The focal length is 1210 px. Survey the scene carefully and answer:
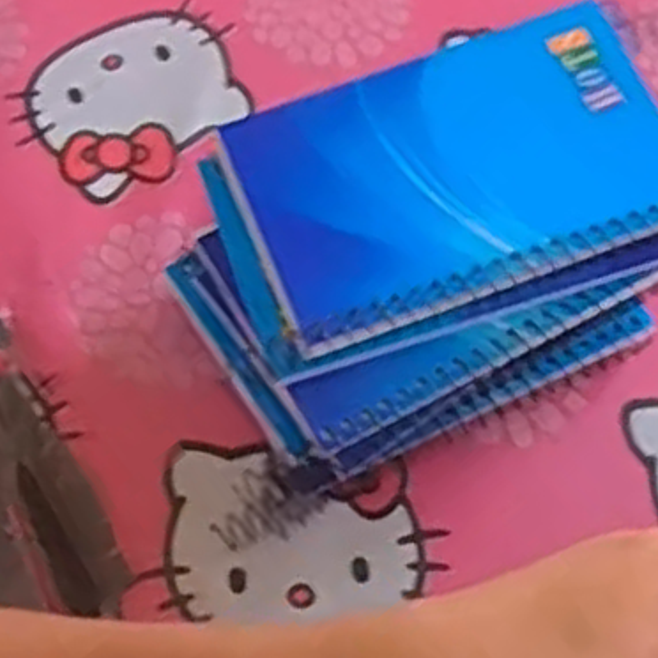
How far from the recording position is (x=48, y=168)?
1.450 ft

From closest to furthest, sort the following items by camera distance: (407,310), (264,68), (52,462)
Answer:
(407,310) < (52,462) < (264,68)

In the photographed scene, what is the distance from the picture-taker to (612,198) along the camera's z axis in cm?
36.7

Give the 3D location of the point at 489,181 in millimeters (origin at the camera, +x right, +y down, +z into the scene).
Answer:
(48, -45, 369)

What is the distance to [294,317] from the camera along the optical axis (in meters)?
0.356

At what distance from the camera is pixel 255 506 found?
386 mm

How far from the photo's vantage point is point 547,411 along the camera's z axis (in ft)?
1.320

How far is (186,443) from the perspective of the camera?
0.396 m

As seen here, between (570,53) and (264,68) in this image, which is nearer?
(570,53)

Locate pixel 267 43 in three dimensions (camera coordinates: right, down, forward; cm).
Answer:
(-2.4, -11.2, 46.7)

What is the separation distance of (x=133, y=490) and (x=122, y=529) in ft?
0.046

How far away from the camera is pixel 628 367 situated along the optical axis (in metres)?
0.406

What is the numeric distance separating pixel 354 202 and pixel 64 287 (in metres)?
0.117

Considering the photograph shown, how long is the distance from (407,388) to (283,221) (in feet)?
0.204

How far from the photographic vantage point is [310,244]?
0.362 meters

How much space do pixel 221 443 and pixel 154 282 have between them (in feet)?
0.213

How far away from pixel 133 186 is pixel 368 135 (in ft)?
0.358

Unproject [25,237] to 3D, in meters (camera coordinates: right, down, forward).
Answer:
(-0.109, -0.033, 0.428)

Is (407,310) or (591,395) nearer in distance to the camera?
(407,310)

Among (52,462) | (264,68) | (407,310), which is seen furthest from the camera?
(264,68)

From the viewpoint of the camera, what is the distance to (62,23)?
0.469 m

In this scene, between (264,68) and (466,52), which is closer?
(466,52)
